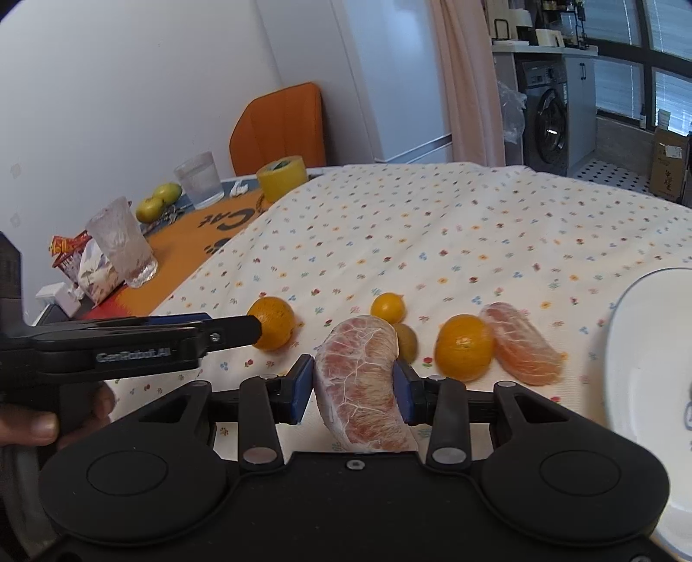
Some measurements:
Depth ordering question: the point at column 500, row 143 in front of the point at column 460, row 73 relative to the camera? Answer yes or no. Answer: no
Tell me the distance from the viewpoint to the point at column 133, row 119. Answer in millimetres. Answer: approximately 844 millimeters
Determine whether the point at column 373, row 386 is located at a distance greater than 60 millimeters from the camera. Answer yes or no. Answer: yes
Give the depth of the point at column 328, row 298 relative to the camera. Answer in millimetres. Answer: approximately 279 millimeters
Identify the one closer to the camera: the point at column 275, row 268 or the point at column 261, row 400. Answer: the point at column 261, row 400
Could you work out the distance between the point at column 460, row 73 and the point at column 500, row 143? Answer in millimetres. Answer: approximately 329 millimeters
